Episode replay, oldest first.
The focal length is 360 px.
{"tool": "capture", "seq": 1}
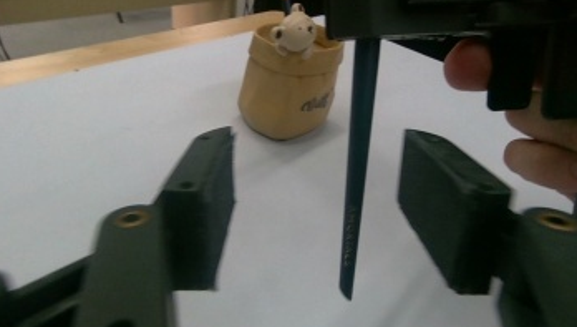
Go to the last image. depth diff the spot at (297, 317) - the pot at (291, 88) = -0.09 metres
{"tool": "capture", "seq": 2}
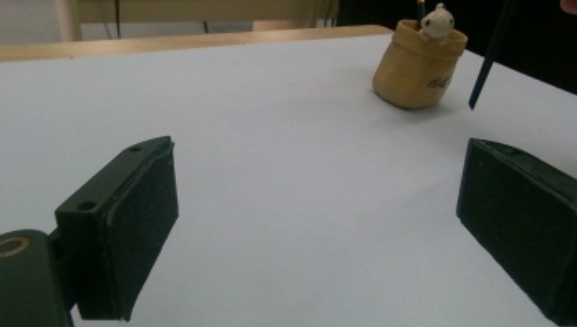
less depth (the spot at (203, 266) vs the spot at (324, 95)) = the spot at (203, 266)
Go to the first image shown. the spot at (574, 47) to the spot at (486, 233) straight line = 0.07 metres
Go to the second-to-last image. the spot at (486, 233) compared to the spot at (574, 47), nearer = the spot at (486, 233)
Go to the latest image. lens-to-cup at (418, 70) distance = 0.36 metres
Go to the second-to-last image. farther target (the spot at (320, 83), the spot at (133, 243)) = the spot at (320, 83)
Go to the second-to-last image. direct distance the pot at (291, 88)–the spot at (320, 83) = 0.03 metres
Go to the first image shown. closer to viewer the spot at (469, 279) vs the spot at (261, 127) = the spot at (469, 279)
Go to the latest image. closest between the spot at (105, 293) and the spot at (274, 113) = the spot at (105, 293)
